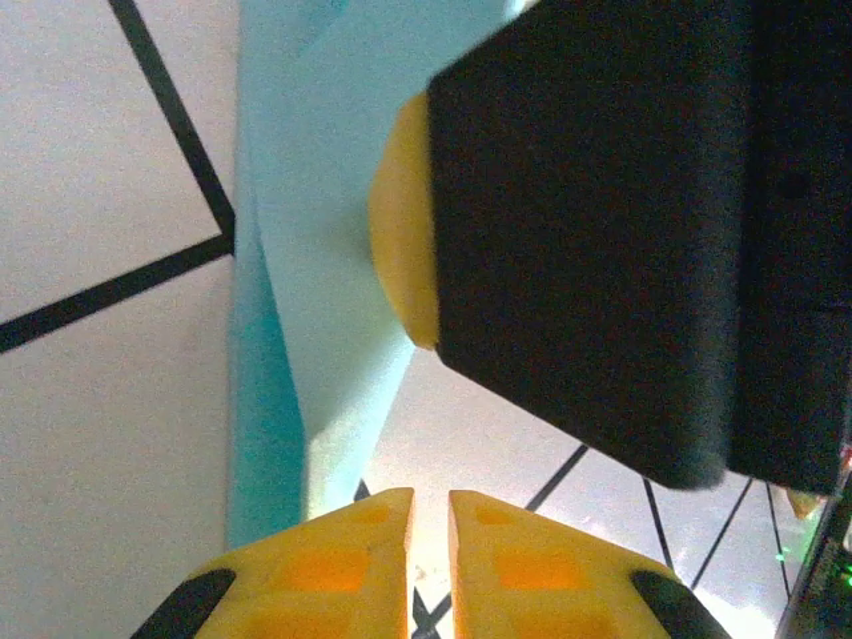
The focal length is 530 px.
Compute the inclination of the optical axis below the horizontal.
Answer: Approx. 51°
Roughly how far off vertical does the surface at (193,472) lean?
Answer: Approx. 90°
